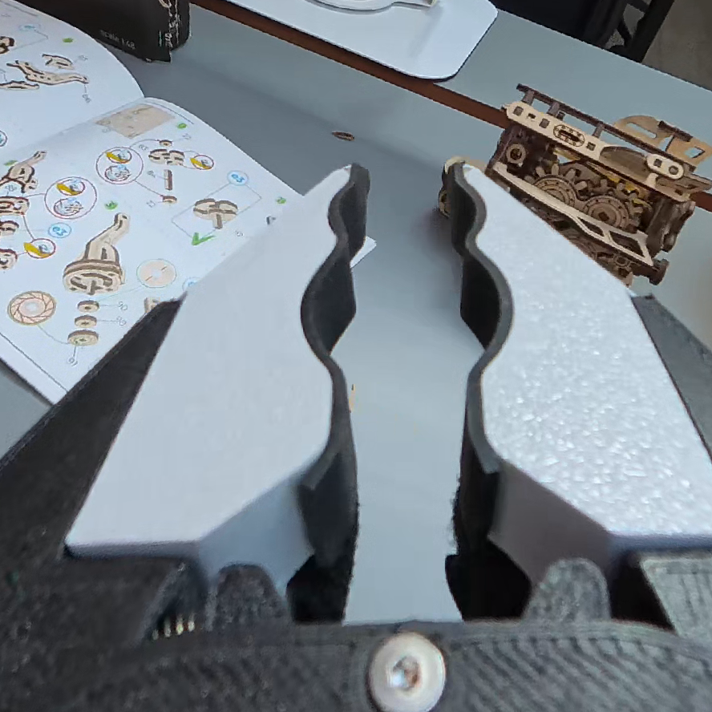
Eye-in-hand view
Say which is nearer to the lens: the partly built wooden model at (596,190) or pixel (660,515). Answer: pixel (660,515)
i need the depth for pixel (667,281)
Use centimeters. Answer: 32.0 centimeters
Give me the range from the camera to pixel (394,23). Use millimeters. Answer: 425 millimeters
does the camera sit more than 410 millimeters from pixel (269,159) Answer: no
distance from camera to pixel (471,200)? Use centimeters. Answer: 11.5 centimeters
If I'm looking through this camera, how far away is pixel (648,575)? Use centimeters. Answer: 6.4 centimeters
